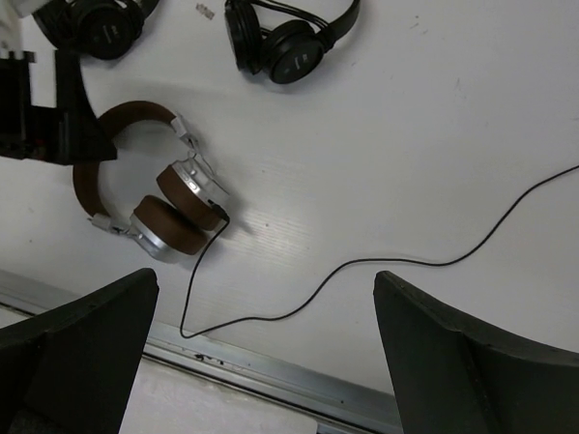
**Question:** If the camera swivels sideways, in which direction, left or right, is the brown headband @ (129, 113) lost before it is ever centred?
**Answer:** Right.

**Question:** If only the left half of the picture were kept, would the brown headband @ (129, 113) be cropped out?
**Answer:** No.

